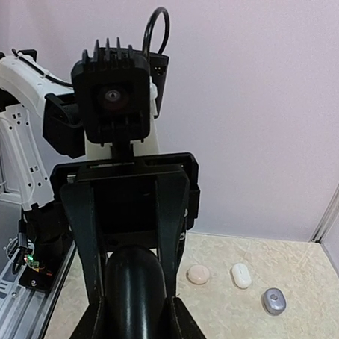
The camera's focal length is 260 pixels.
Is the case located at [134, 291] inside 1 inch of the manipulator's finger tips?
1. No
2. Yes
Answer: 2
